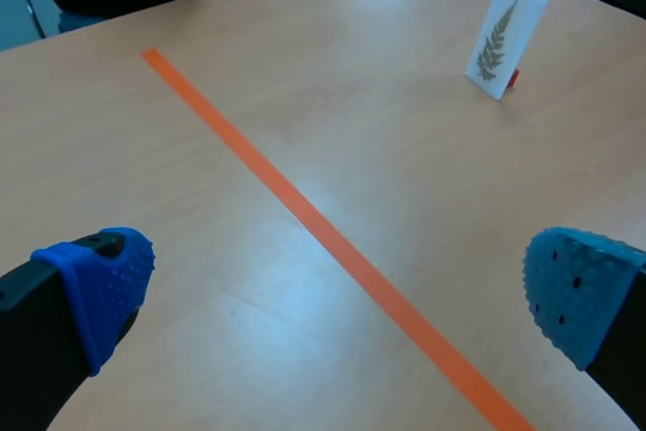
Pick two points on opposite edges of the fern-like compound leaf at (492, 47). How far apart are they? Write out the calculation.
Actual size ≈ 7.3 cm
Endpoints: (482, 78), (506, 10)
Size in the image = √((506 - 482)² + (78 - 10)²) = 72 px
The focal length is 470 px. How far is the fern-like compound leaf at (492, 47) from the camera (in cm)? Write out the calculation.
Depth = focal length × actual size / size in the image = 470 × 7.3 / 72 = 47.7 cm
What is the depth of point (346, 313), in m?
0.35
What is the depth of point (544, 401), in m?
0.31
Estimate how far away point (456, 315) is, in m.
0.35
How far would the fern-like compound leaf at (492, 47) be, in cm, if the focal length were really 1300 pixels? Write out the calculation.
Depth = focal length × actual size / size in the image = 1300 × 7.3 / 72 = 131.8 cm
